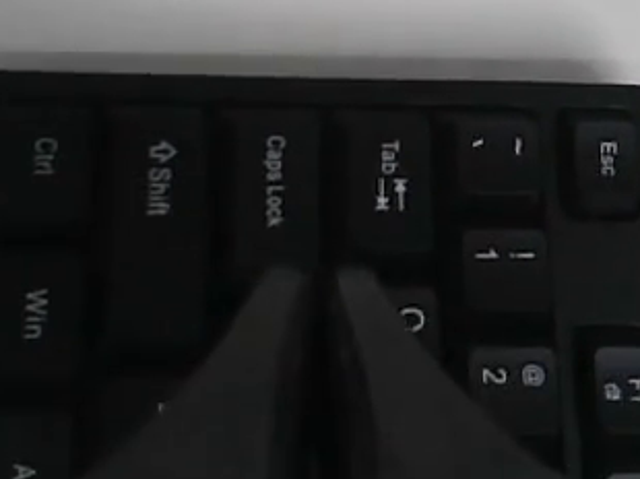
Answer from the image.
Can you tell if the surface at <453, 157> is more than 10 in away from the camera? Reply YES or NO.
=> NO
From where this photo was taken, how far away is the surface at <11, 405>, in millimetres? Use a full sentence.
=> From the lens, the surface at <11, 405> is about 158 mm away.
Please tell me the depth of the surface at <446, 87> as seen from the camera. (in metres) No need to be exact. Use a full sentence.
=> The estimated depth of the surface at <446, 87> from the camera is 0.18 m.
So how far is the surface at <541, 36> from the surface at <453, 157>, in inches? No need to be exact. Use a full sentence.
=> As the crow flies, the surface at <541, 36> to the surface at <453, 157> is 2 in.
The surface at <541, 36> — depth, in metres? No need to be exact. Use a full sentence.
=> The range from the camera to the surface at <541, 36> is 0.20 m.
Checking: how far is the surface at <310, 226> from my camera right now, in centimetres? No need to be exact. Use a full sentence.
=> The range from the camera to the surface at <310, 226> is 17 cm.
